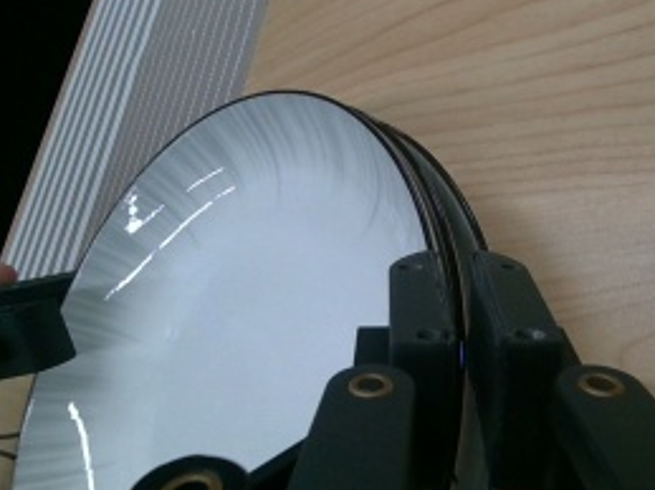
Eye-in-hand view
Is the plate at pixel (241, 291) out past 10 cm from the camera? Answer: yes
